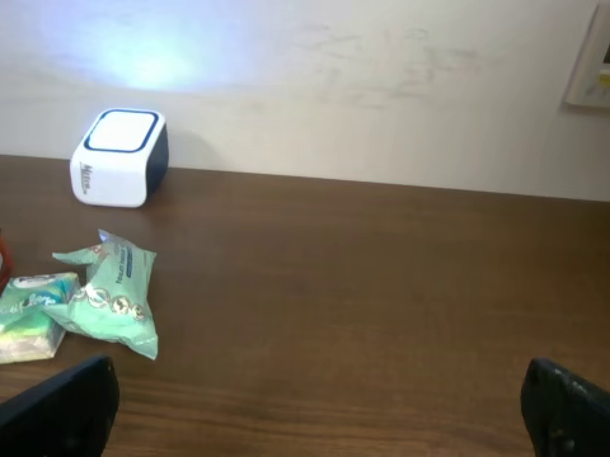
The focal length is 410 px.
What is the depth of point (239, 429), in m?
0.263
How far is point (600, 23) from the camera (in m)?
0.499
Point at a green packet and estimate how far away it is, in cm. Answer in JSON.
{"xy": [106, 315], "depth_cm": 29.7}
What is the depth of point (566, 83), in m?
0.548
